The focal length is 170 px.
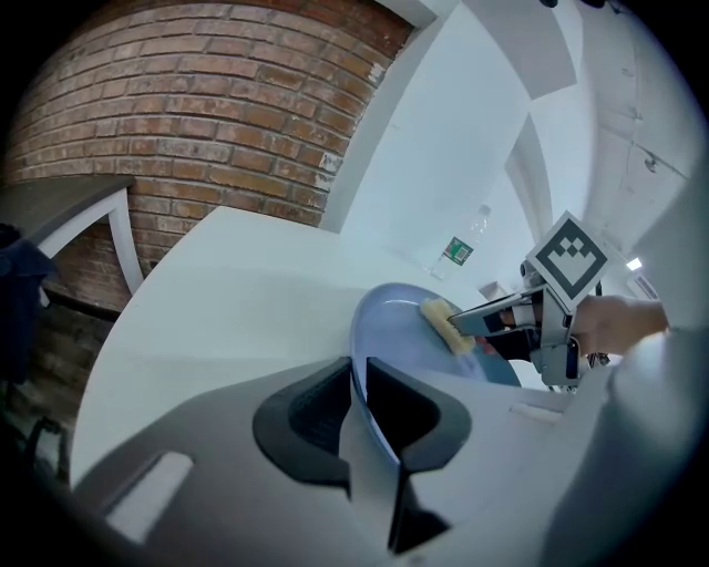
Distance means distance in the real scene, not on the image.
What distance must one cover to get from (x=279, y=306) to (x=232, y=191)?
45.4 centimetres

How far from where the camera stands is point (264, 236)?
24.0 cm

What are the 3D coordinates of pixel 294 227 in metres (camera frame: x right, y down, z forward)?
(-0.121, -0.104, 0.308)

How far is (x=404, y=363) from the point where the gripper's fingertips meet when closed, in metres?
0.076

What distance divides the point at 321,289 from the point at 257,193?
0.416 metres

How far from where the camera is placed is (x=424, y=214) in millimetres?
413

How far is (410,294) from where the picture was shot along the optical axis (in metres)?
0.227

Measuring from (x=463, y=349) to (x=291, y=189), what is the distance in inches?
21.69

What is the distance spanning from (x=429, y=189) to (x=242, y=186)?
0.510 metres

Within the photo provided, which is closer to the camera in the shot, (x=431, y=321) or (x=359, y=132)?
(x=431, y=321)

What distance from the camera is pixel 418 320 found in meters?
0.211

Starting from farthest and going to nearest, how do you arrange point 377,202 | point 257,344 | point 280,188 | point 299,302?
point 280,188 → point 377,202 → point 299,302 → point 257,344

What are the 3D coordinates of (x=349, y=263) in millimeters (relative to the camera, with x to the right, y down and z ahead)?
(-11, -30, 291)

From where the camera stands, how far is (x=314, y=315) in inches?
6.60

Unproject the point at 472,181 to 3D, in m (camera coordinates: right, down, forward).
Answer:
(0.338, -0.288, 0.383)

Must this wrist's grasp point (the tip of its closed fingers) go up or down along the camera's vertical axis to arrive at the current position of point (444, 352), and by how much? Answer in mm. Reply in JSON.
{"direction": "down", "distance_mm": 41}

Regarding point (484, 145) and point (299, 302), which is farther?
point (484, 145)

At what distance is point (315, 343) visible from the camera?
0.142 metres

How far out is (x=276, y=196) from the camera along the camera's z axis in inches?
17.30

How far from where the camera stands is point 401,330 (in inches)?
7.36

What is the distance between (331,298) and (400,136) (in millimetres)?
348

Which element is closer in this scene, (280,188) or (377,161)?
(377,161)

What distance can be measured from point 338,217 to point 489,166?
1.580 feet

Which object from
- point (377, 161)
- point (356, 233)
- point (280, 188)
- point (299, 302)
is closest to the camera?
point (299, 302)

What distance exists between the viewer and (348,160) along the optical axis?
1.310 feet

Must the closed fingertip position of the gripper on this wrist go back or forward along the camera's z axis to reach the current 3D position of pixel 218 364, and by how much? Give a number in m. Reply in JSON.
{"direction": "back", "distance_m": 0.020}

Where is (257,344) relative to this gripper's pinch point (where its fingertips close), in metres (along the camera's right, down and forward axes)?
(-0.086, -0.002, 0.006)
